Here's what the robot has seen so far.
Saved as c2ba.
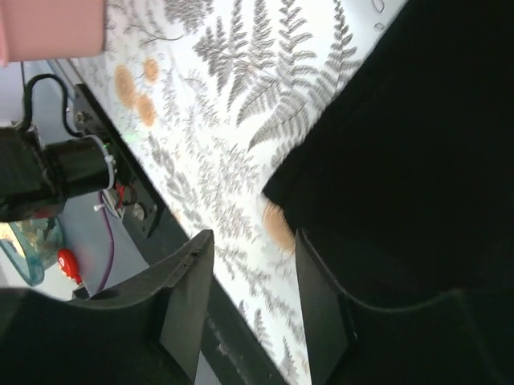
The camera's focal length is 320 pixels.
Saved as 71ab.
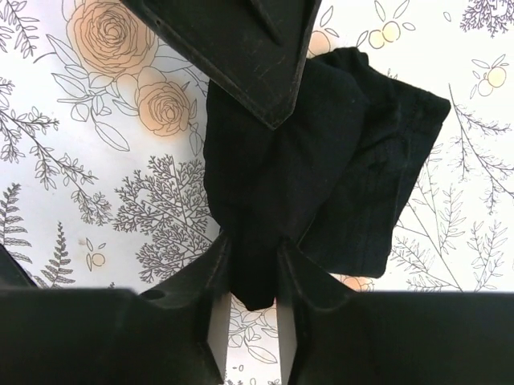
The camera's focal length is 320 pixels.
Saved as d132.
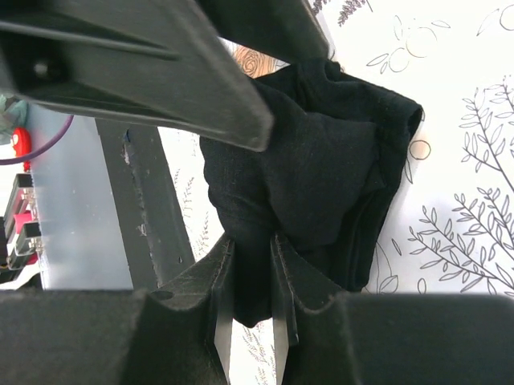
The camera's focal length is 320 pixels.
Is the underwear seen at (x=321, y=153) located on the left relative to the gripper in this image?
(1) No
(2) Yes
(1)
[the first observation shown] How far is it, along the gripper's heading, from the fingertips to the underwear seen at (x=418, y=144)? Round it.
2 cm
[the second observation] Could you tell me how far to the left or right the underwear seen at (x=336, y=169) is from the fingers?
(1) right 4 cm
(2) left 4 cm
(1)
